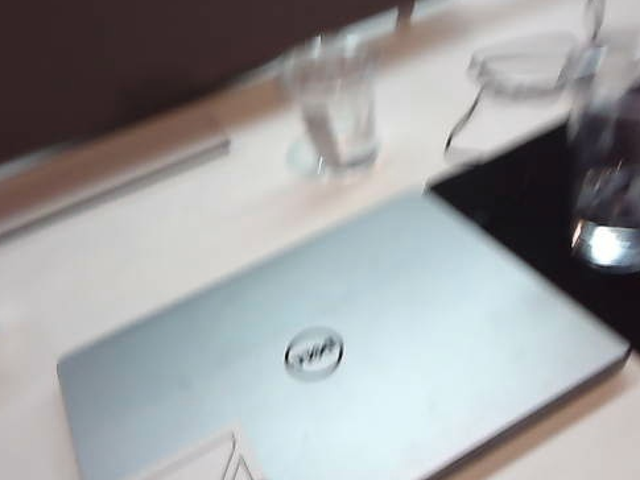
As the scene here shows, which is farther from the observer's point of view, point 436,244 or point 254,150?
point 254,150

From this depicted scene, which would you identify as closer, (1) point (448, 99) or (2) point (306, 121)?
(2) point (306, 121)

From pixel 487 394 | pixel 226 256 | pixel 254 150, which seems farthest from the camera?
pixel 254 150

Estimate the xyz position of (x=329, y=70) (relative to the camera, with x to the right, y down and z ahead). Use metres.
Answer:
(0.008, -0.148, 0.533)

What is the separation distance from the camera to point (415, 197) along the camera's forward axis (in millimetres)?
506

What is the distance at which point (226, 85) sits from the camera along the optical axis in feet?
2.58

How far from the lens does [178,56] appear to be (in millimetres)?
727

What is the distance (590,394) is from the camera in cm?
35.4

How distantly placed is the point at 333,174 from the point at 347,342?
0.748ft

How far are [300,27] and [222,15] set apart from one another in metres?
0.10

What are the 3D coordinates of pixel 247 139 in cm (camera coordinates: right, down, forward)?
(-8.1, -11.3, 68.0)

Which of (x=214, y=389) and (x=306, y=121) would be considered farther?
(x=306, y=121)

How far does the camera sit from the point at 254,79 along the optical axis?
2.598 ft

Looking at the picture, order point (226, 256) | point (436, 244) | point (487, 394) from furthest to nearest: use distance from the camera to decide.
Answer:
point (226, 256)
point (436, 244)
point (487, 394)

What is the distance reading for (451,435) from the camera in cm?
33.4

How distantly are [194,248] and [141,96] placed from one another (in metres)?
0.28

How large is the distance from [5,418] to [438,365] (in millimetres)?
314

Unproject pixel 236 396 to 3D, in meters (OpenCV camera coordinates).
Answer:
(-0.054, 0.102, 0.386)

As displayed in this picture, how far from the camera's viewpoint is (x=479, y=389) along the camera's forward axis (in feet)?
1.16

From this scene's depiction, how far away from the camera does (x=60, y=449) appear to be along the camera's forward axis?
40.7cm

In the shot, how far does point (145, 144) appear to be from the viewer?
715 millimetres

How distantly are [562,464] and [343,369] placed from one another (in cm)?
13.9

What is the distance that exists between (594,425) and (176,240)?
15.06 inches
